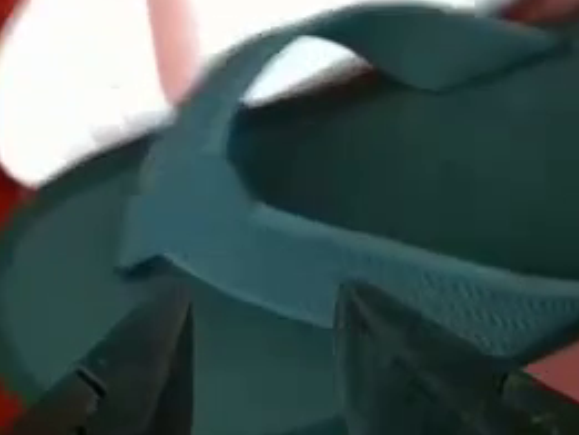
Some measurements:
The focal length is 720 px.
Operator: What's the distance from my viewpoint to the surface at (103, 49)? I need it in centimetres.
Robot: 25.7
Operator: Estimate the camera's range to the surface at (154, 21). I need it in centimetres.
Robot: 24.7
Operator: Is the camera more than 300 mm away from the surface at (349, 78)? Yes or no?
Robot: no
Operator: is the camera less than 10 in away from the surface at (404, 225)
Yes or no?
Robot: yes
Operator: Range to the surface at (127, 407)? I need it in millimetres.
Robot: 66
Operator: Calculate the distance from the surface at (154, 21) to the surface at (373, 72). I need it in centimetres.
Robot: 8.1
